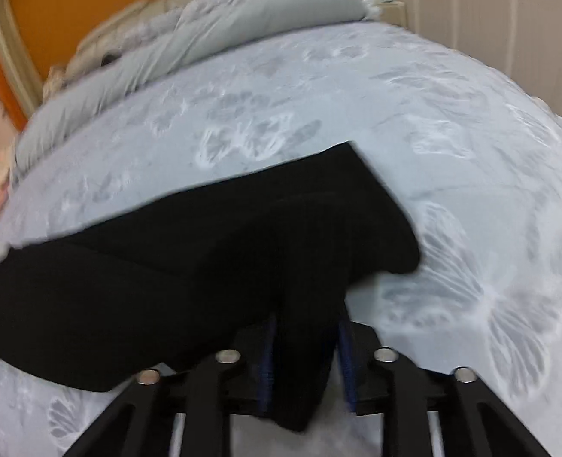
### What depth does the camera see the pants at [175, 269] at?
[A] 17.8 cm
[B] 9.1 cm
A

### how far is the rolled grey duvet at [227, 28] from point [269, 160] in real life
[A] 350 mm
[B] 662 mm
B

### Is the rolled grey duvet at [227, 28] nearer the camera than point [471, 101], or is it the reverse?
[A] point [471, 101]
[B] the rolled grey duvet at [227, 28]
A

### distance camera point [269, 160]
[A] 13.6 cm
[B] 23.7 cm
B

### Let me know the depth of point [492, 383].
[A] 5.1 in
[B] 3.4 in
B

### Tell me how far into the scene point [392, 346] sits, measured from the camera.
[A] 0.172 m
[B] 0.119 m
B

